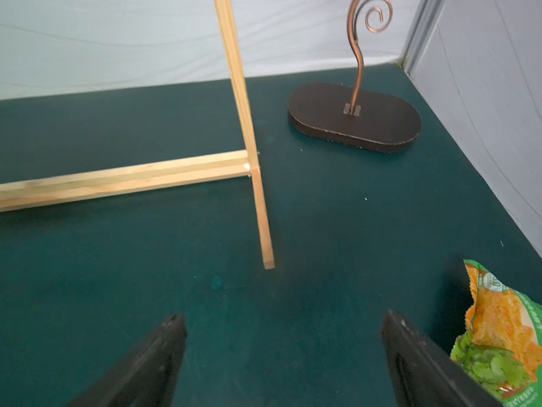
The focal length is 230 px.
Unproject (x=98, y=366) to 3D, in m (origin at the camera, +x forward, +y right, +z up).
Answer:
(0.231, -0.167, -0.147)

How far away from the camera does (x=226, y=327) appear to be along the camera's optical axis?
24.3 centimetres

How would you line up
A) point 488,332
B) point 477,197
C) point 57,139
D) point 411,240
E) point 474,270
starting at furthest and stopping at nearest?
1. point 57,139
2. point 477,197
3. point 411,240
4. point 474,270
5. point 488,332

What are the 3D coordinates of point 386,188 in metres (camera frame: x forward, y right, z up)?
(0.326, 0.168, 0.020)

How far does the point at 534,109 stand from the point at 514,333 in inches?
10.90

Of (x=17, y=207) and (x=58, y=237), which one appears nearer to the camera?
(x=58, y=237)

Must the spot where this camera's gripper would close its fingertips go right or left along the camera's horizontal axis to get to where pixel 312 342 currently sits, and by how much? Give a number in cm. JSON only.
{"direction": "right", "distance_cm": 3.4}

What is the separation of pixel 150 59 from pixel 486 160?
633 mm

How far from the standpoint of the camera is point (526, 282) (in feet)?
0.832

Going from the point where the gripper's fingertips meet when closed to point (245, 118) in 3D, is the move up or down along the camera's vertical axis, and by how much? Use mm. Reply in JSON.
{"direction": "up", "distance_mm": 136}

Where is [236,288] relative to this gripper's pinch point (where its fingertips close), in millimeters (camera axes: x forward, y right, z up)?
(168, -46, -41)

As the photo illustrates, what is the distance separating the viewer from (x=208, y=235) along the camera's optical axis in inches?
11.74

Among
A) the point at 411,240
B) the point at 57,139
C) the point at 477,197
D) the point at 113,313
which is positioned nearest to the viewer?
the point at 113,313

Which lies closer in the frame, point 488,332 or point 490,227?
point 488,332

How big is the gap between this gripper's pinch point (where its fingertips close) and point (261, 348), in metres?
0.163

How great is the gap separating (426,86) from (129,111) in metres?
0.591

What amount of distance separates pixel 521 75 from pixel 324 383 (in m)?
0.441

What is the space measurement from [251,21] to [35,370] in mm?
536

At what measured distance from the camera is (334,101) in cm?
39.6

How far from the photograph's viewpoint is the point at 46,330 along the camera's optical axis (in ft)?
0.816

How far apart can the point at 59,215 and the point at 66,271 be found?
8.5 cm

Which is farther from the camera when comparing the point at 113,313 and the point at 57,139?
the point at 57,139

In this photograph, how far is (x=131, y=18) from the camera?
41.0cm

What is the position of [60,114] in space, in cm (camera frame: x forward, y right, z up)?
(43.7, -39.4, 15.6)

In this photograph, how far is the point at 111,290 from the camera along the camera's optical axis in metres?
0.267

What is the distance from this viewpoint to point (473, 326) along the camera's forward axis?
0.205 meters

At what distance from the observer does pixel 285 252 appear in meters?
0.282
